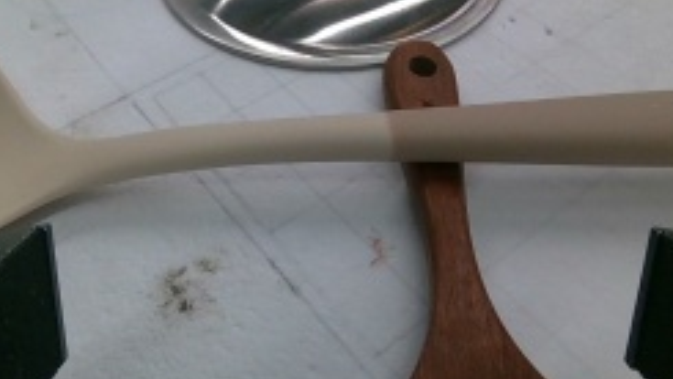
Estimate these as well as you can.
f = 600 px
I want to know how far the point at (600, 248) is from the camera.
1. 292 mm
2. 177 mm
2. 177 mm

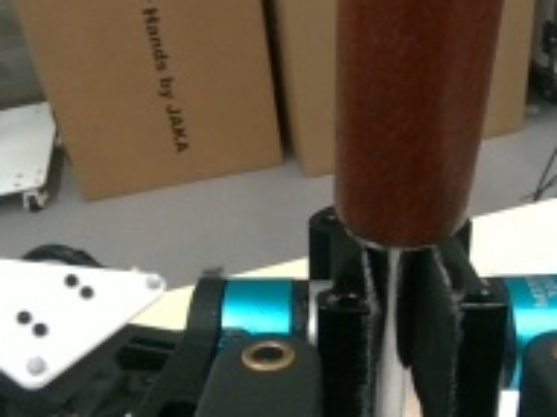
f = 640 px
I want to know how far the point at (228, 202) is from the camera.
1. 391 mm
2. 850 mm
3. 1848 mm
3. 1848 mm

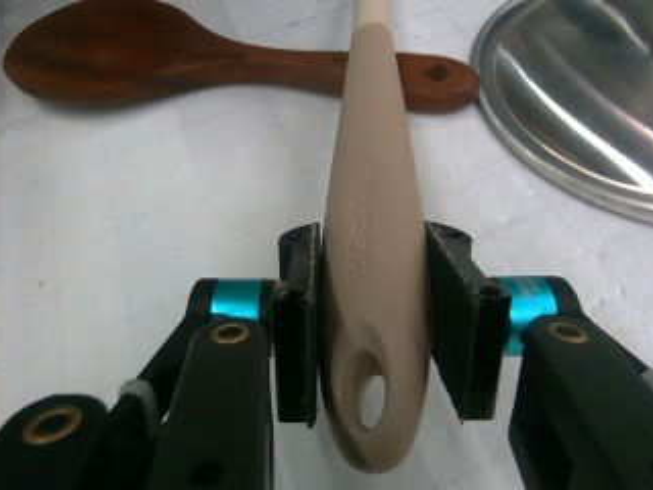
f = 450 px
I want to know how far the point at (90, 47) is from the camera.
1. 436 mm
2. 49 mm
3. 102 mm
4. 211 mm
4. 211 mm

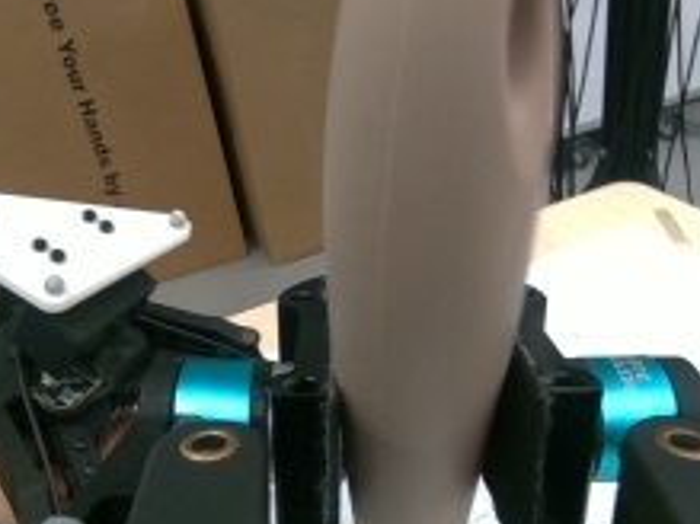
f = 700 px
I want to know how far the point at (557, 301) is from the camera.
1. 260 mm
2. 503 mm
2. 503 mm

